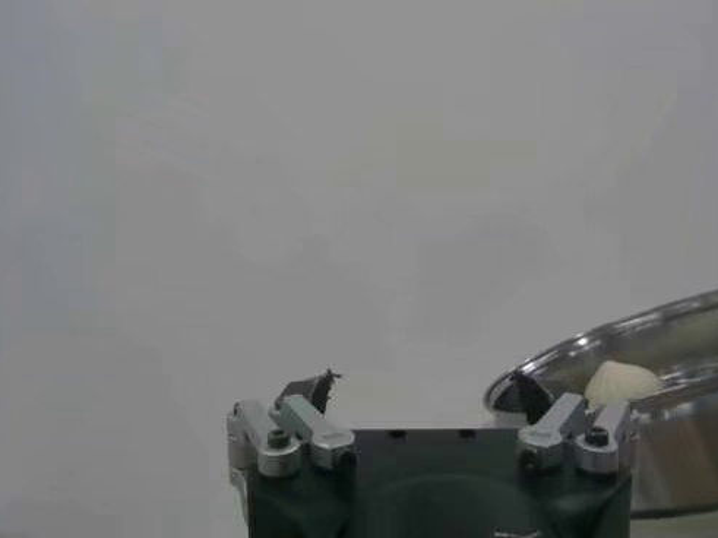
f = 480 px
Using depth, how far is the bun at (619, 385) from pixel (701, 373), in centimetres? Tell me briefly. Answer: A string stretched from the bun at (619, 385) to pixel (701, 373) would measure 10 cm.
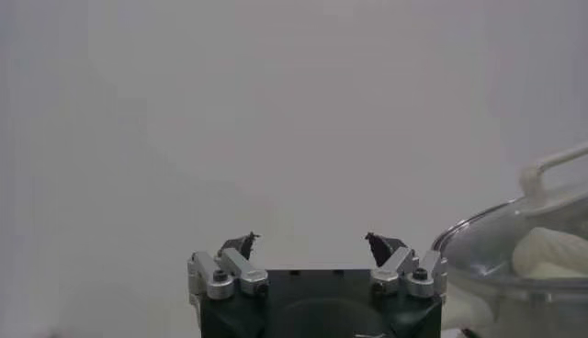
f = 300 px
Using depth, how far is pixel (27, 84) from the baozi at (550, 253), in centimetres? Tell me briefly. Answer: A string stretched from pixel (27, 84) to the baozi at (550, 253) would measure 84 cm.
